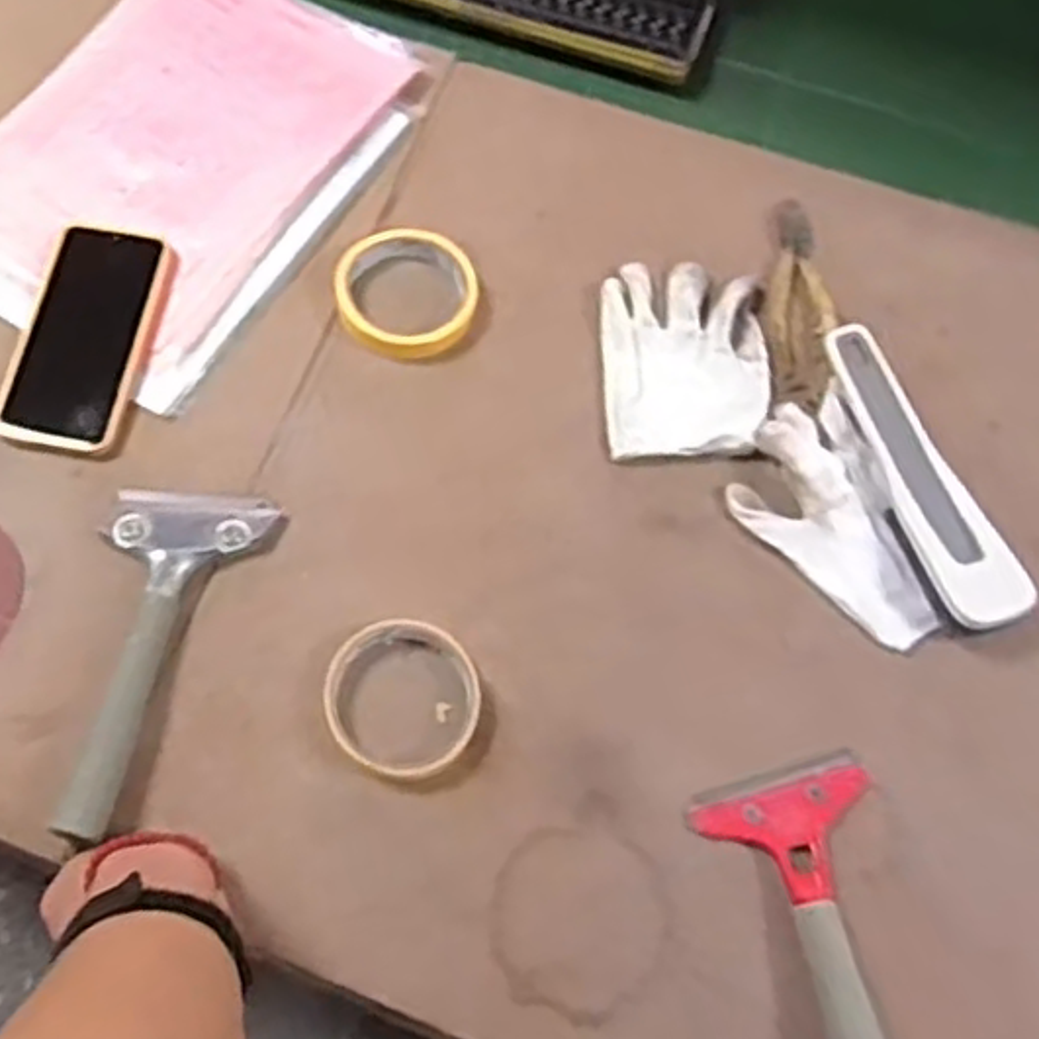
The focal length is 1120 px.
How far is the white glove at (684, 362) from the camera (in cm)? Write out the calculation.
Endpoints: (687, 262), (687, 460)
Physical size: about 13.0 cm
Size in the image = 460 - 262 = 198 px
Depth = focal length * physical size / size in the image = 1120 * 13.0 / 198 = 73.5 cm
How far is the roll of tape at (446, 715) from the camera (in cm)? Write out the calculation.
Endpoints: (403, 619), (403, 790)
Physical size: about 9.5 cm
Size in the image = 790 - 619 = 171 px
Depth = focal length * physical size / size in the image = 1120 * 9.5 / 171 = 62.2 cm
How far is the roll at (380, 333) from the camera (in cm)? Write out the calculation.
Endpoints: (333, 295), (484, 295)
Physical size: about 10.2 cm
Size in the image = 484 - 333 = 151 px
Depth = focal length * physical size / size in the image = 1120 * 10.2 / 151 = 75.7 cm
